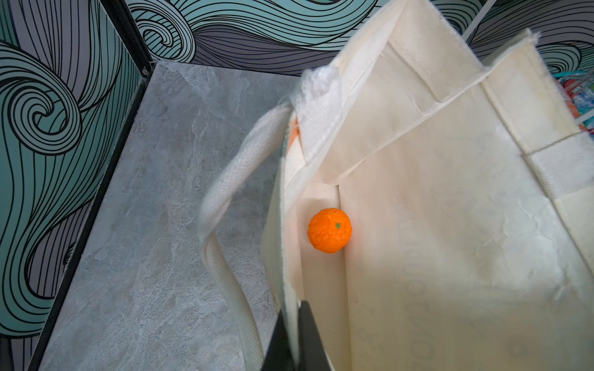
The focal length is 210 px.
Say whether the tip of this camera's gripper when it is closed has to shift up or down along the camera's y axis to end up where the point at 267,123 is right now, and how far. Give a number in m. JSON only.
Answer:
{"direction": "up", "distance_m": 0.078}

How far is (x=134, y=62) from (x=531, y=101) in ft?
2.261

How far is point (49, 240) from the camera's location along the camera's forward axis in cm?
31.9

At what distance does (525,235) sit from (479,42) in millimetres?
566

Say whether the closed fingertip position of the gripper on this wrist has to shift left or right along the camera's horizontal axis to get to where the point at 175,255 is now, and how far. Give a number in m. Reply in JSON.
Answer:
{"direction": "left", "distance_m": 0.187}

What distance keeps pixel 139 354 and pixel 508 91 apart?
473 mm

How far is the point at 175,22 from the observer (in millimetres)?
456

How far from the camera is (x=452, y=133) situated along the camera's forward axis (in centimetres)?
19.6

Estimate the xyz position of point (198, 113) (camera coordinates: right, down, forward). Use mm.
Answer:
(-206, -153, 450)

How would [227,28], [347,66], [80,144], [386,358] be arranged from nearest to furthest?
1. [347,66]
2. [386,358]
3. [80,144]
4. [227,28]

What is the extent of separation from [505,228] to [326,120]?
0.206 m

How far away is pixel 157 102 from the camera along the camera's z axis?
0.448m

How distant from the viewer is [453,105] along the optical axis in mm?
181

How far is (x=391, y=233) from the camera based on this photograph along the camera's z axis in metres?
0.292

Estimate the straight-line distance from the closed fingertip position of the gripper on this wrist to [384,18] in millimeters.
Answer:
154

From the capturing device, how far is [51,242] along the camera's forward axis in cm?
32.1

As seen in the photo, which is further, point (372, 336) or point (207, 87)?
point (207, 87)

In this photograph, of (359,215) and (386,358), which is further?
(359,215)

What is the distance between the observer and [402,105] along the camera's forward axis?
0.589 feet

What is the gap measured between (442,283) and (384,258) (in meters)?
0.074

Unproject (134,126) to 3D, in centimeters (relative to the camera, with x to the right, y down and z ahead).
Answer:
(-31.9, -11.8, 41.8)

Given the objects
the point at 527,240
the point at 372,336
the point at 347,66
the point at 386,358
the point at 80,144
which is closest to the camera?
the point at 347,66

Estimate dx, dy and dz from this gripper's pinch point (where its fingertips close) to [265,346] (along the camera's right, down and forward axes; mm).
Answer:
(-39, 160, 205)

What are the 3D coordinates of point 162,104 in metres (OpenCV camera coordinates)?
(-0.281, -0.172, 0.448)

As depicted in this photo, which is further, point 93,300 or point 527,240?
point 93,300

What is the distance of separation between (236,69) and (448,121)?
1.589ft

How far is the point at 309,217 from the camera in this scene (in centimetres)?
37.9
